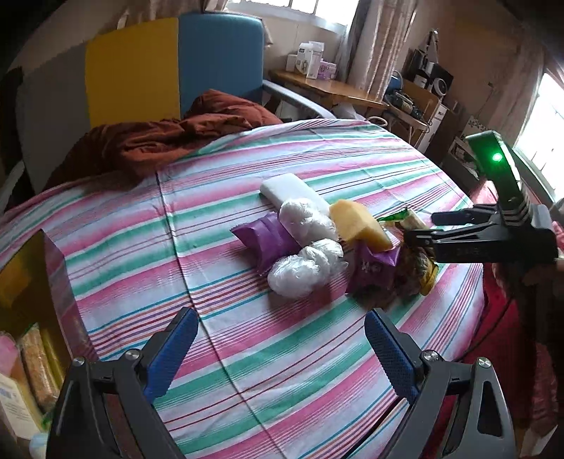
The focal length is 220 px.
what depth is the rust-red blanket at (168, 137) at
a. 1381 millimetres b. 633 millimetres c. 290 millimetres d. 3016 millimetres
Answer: c. 290 millimetres
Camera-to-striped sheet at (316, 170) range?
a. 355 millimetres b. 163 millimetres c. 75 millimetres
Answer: a. 355 millimetres
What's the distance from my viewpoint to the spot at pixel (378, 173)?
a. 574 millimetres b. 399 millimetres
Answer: b. 399 millimetres
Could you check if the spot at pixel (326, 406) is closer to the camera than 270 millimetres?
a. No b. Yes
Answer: b. Yes
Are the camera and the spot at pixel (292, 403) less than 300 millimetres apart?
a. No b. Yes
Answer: b. Yes
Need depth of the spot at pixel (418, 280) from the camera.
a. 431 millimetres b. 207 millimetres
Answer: b. 207 millimetres
